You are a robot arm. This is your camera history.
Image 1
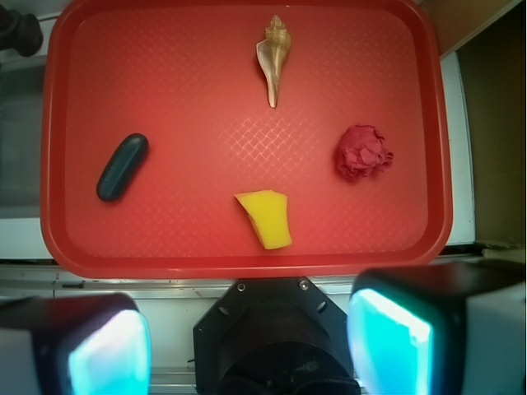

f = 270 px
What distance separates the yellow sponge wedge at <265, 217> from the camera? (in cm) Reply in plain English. From the viewpoint of this photo, the yellow sponge wedge at <265, 217> is 25.0 centimetres away.
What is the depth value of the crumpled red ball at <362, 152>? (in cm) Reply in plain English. In this image, the depth of the crumpled red ball at <362, 152> is roughly 25.0 centimetres.
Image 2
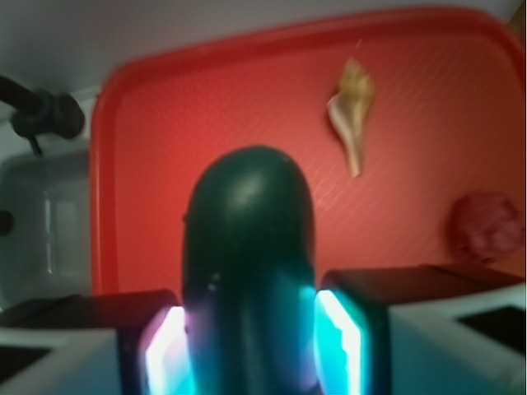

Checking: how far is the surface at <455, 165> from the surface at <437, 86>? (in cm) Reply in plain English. A string stretched from the surface at <455, 165> to the surface at <437, 86> would measure 7.0 centimetres.
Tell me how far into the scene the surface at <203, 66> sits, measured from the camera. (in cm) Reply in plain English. The distance between the lens and the surface at <203, 66> is 26.0 centimetres.
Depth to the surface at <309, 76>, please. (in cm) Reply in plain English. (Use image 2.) The z-distance from the camera to the surface at <309, 76> is 24.2 centimetres.
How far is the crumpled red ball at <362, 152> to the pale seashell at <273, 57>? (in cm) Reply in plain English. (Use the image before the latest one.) The pale seashell at <273, 57> lies at a distance from the crumpled red ball at <362, 152> of about 13.1 centimetres.
